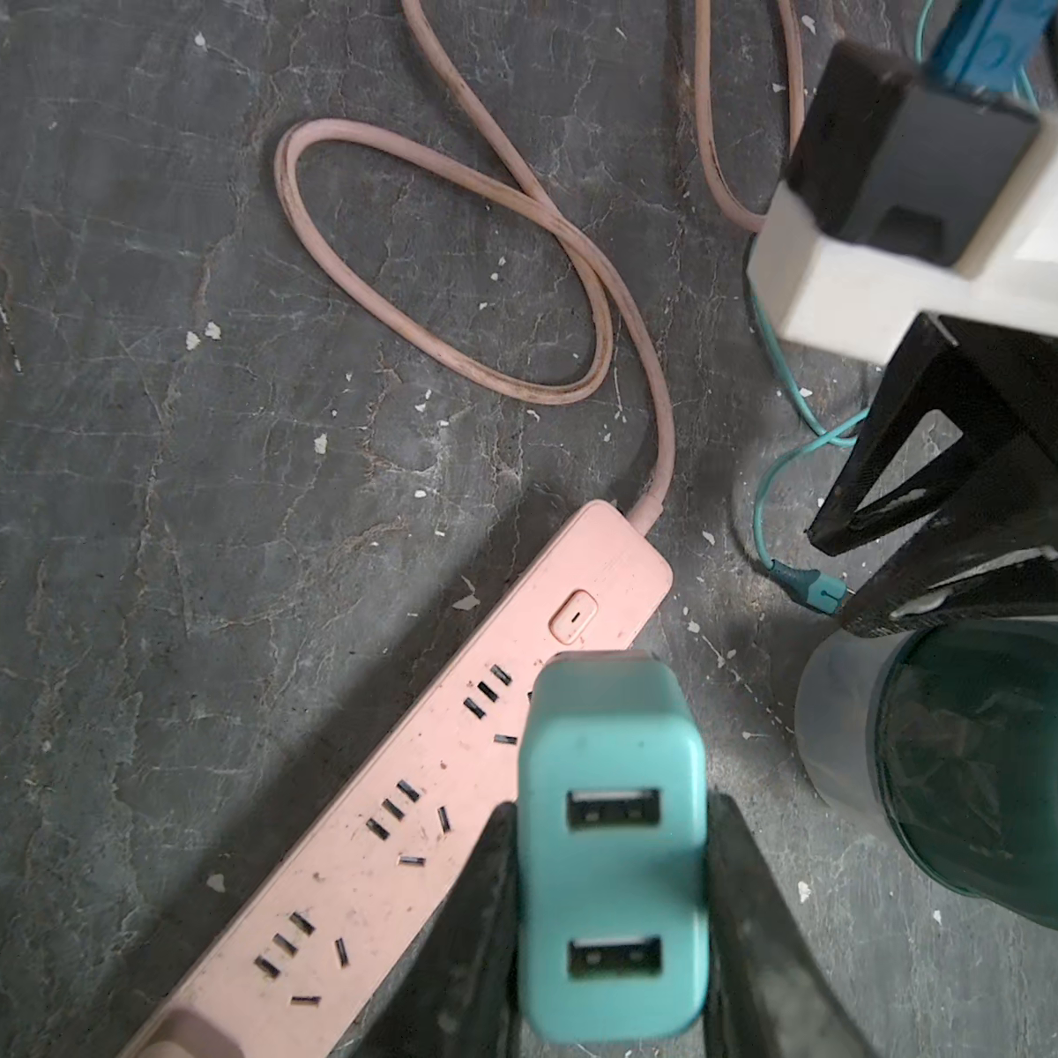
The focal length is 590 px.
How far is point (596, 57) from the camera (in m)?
0.27
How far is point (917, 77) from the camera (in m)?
0.09
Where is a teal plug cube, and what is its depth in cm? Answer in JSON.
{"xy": [613, 860], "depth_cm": 7.8}
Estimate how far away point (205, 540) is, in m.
0.20
